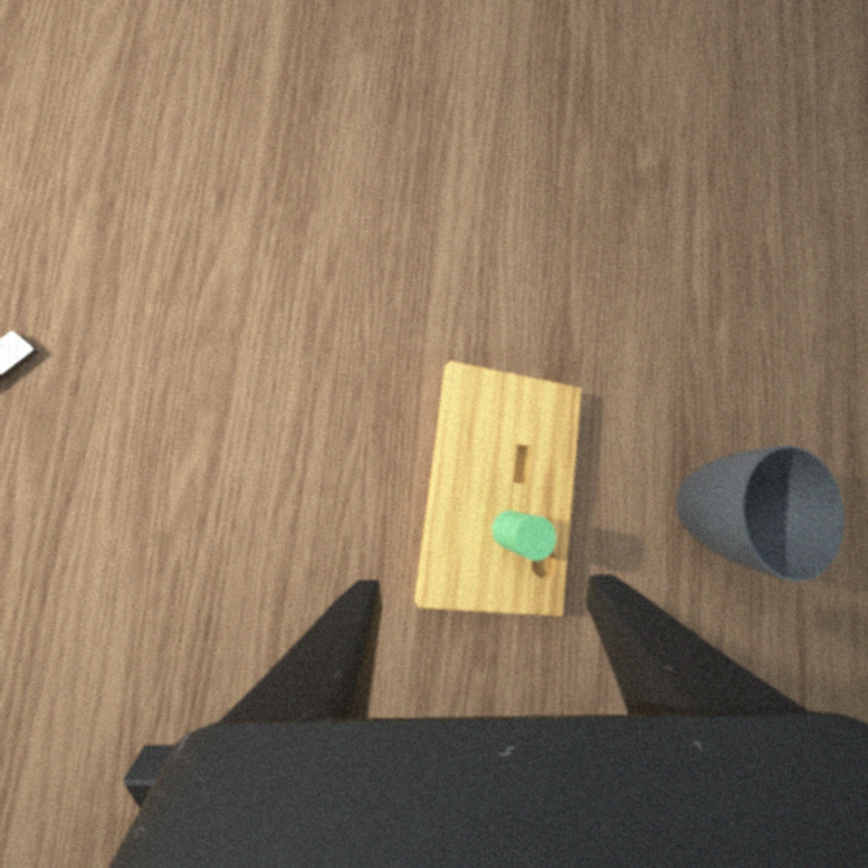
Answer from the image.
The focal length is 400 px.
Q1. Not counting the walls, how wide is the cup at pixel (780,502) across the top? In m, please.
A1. 0.061 m

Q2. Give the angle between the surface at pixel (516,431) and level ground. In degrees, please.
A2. 0 degrees

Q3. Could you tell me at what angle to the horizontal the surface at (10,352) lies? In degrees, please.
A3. 1 degree

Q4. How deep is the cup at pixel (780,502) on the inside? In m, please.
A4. 0.042 m

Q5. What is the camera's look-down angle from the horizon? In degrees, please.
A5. 75 degrees

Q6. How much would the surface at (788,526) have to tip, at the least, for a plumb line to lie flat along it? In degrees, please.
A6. 11 degrees

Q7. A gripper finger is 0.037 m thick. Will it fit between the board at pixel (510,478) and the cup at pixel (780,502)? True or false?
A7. true

